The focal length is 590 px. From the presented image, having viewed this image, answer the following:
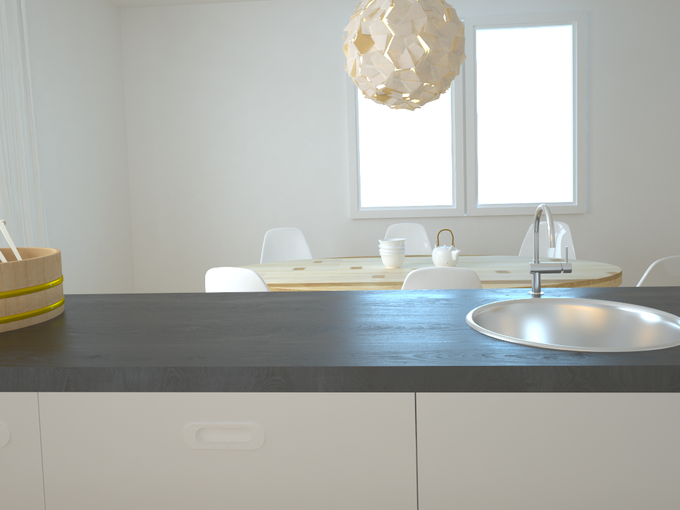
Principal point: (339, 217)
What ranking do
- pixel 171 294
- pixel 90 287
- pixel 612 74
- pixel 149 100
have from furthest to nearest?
pixel 149 100, pixel 612 74, pixel 90 287, pixel 171 294

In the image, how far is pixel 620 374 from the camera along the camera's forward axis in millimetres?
863

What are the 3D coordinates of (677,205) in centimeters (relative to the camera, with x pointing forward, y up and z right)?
(467, 10, 268)

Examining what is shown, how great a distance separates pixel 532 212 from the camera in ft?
15.5

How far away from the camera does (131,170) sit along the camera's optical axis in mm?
5004

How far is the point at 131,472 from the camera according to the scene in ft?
3.07

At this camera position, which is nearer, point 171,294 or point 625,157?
point 171,294

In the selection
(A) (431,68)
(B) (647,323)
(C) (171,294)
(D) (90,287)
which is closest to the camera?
(B) (647,323)

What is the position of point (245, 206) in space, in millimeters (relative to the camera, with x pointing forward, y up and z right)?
(4947, 93, -797)

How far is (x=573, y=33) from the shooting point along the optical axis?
4.61 m

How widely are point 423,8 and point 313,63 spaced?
212 centimetres

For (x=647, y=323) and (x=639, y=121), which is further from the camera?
(x=639, y=121)

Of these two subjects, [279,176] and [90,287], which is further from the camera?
[279,176]

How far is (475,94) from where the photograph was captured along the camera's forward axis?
471cm

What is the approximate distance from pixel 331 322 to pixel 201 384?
1.07 ft

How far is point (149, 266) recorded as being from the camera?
5.05 metres

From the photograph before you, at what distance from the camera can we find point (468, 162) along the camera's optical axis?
473cm

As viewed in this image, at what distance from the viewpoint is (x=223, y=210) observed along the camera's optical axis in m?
4.96

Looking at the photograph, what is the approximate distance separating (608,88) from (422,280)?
3326mm

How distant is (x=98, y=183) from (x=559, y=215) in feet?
11.9

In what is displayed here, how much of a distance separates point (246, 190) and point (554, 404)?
424 cm

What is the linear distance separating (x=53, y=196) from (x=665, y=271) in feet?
11.6

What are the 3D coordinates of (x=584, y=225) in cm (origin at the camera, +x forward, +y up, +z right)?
(474, -6, 197)
